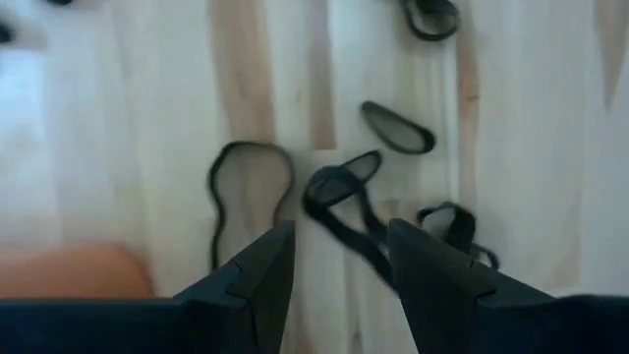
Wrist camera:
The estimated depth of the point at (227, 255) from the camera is 245 mm.
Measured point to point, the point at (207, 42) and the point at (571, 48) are 257 mm apart.
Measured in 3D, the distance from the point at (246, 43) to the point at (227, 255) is 158 mm.
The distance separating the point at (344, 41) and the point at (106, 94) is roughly 181 mm.
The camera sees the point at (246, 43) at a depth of 229 mm.
